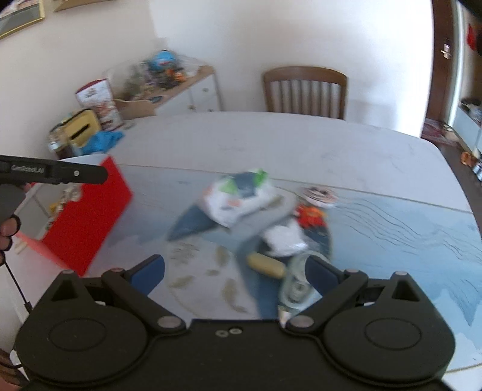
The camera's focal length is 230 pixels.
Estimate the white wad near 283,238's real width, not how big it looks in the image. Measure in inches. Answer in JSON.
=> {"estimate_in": 2.0}
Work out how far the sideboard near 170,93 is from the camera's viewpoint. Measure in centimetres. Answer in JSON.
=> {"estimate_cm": 93.9}
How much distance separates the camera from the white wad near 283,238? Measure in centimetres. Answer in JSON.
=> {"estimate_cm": 28.9}
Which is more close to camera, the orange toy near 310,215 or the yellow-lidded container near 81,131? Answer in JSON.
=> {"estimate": "orange toy"}
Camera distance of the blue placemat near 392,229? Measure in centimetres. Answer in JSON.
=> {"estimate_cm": 28.3}
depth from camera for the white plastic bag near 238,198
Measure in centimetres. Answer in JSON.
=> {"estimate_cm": 33.2}
